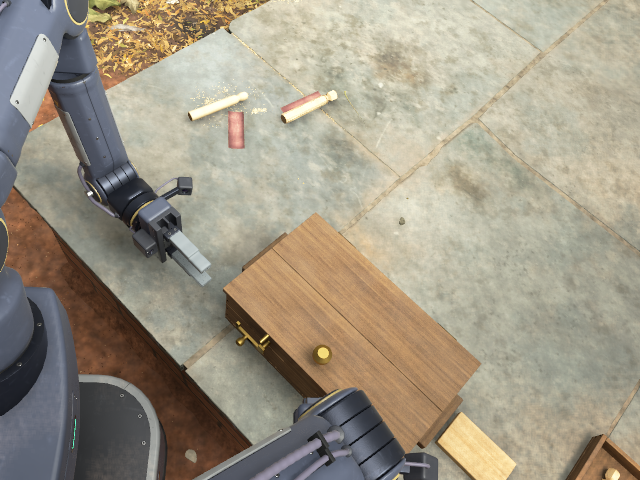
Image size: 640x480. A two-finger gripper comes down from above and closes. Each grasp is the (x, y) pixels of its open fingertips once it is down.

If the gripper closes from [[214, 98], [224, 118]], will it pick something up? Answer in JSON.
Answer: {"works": true}

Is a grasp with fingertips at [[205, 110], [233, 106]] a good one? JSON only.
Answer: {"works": false, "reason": "too_narrow"}

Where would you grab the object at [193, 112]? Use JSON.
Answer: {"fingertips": [[214, 98], [224, 118]]}

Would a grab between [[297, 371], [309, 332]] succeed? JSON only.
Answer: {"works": false, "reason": "slips"}

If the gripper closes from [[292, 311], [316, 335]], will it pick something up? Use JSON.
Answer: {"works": false, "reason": "misses"}

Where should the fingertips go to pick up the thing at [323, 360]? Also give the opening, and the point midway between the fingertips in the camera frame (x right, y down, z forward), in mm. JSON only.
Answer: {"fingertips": [[305, 350], [334, 367]], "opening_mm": 48, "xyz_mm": [0, 173, 821]}

